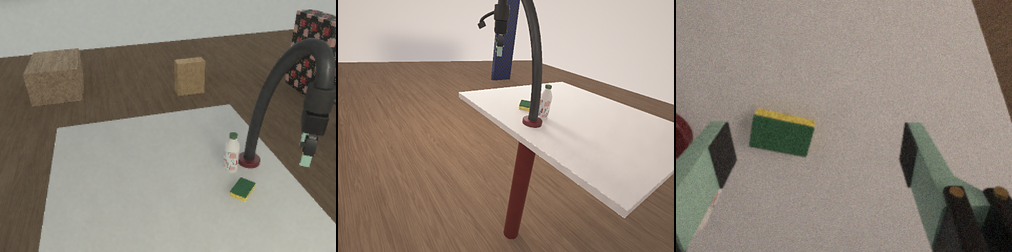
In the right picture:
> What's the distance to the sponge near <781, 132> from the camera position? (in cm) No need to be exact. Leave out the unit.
40
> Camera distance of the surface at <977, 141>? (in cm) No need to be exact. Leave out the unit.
46
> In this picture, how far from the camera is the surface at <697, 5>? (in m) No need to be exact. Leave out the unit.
0.32
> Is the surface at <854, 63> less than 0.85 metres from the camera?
yes
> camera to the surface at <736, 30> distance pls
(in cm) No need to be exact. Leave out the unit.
34
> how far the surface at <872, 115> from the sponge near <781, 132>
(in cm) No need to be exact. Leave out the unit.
14
